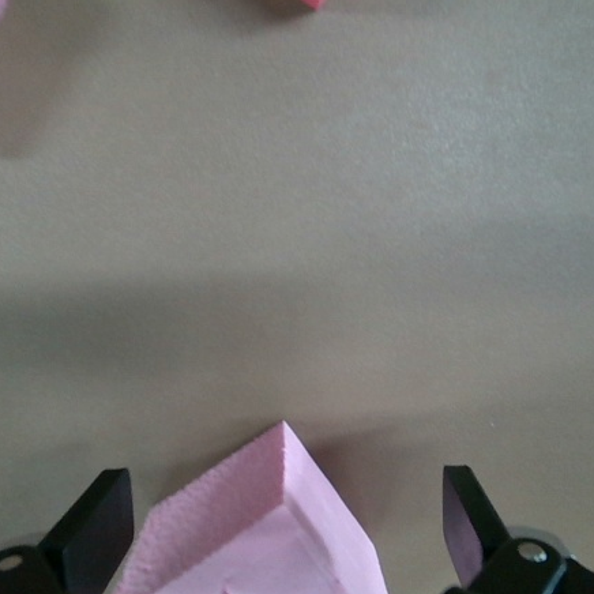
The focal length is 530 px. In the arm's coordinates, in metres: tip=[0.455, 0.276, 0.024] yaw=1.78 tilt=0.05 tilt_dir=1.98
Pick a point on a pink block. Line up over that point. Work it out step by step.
Pink block: at (259, 534)
Spot straight below the gripper: (287, 476)
Offset right in the image ≈ -0.007 m
Offset up in the image ≈ -0.001 m
Image right, in the arm's axes = (cos(yaw), sin(yaw)) = (cos(1.78), sin(1.78)) = (-0.208, 0.978)
Image up, in the arm's axes = (-sin(yaw), cos(yaw)) = (-0.978, -0.208)
Move = offset right × image right + offset up × image up = -0.007 × (-0.208, 0.978) + (-0.001) × (-0.978, -0.208) = (0.002, -0.007) m
Goal = tip + move = (0.455, 0.276) + (0.002, -0.007) = (0.457, 0.269) m
Distance to move = √(0.002² + (-0.007)²) = 0.007 m
Lined up before the move (within 0.02 m)? 0.007 < 0.02, so yes
